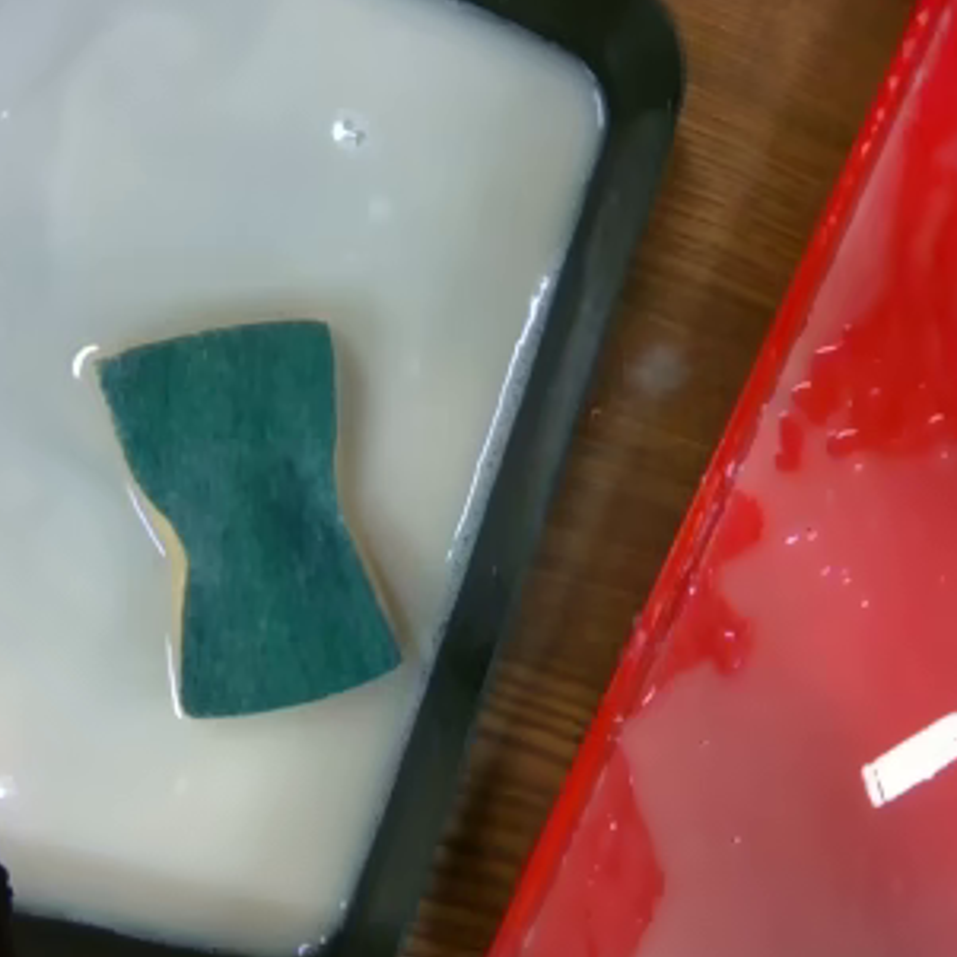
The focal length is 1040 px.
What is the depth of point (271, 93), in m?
0.259
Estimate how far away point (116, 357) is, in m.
0.253
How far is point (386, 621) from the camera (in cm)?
27.1
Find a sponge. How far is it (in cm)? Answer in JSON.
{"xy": [220, 395], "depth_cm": 25.9}
